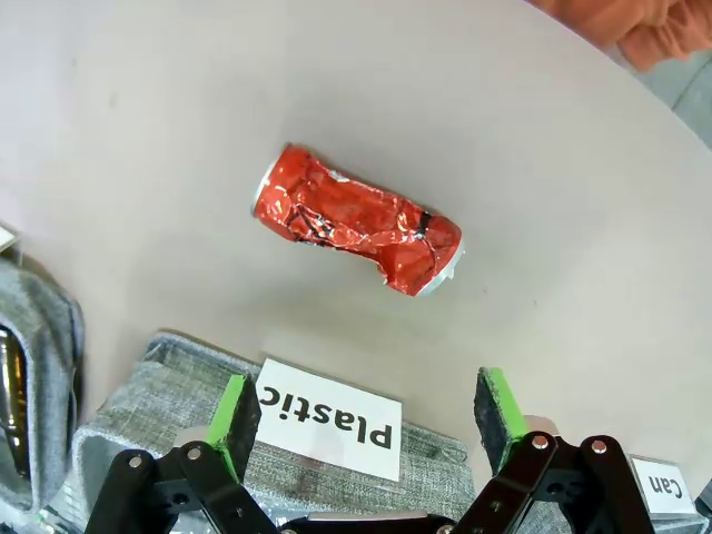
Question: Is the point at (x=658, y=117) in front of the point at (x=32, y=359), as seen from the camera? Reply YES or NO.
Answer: NO

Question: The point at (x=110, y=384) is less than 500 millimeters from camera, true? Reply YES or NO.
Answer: YES

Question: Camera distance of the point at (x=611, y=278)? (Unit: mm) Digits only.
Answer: 281

